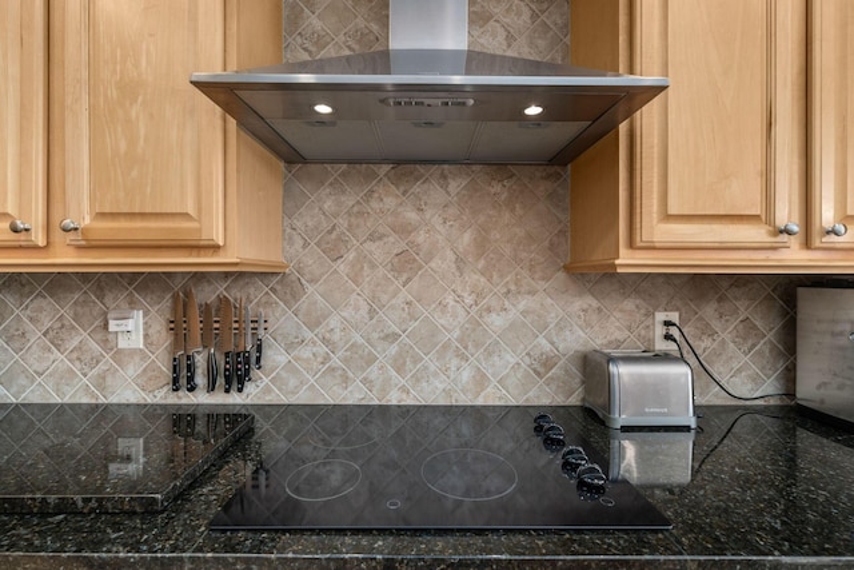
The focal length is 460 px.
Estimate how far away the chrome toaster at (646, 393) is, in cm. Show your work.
Opposite edges: (582, 388), (693, 388)
True size ~ 30.1 cm
Size in the image = 693 - 582 = 111 px
Depth = focal length * true size / size in the image = 460 * 30.1 / 111 = 124.7 cm
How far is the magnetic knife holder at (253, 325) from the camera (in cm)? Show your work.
Opposite edges: (167, 324), (269, 324)
True size ~ 31.6 cm
Size in the image = 269 - 167 = 102 px
Depth = focal length * true size / size in the image = 460 * 31.6 / 102 = 142.5 cm
